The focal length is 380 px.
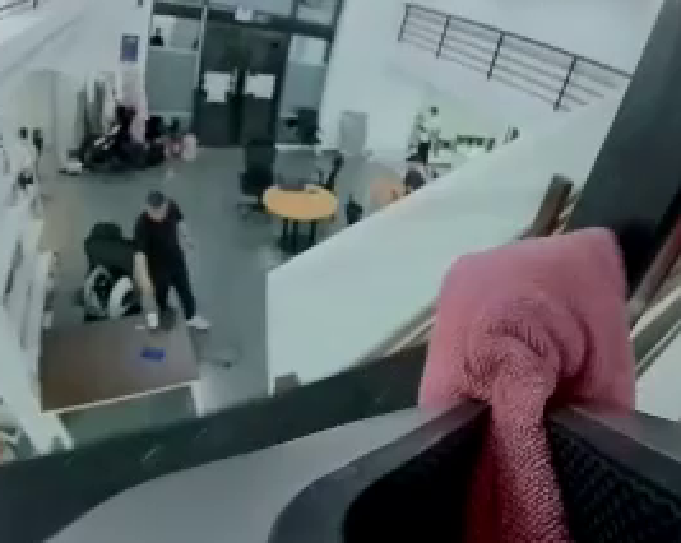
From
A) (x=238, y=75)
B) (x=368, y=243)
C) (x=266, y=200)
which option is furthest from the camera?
(x=238, y=75)

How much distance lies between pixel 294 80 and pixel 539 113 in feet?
16.947

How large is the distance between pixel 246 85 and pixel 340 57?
1.976 metres

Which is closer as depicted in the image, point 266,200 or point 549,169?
point 549,169

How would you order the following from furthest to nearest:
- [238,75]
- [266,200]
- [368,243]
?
1. [238,75]
2. [266,200]
3. [368,243]

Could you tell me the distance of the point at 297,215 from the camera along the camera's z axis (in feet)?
16.975

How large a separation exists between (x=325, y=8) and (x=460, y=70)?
3193 millimetres

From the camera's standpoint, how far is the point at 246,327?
4.508m

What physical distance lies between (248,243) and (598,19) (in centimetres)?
576.4

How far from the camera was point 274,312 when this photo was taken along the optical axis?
2286 millimetres

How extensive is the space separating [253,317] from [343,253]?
2732 mm

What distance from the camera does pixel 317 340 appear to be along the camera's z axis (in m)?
2.422

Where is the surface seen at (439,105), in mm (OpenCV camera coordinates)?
(2287, -4180, 9015)

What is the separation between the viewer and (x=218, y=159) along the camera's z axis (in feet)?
25.085

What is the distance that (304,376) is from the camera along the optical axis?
2.581m

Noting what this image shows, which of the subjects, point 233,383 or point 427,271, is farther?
point 233,383

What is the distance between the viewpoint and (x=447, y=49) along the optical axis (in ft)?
20.225

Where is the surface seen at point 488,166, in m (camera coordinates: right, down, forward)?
(0.914, -0.670, 2.291)

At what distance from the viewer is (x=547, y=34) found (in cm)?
433.8

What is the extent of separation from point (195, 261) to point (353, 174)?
4086 mm

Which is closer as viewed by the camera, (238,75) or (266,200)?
(266,200)

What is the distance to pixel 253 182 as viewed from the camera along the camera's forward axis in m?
6.095

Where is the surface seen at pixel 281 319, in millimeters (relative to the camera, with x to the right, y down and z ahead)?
(-326, 267, 2288)
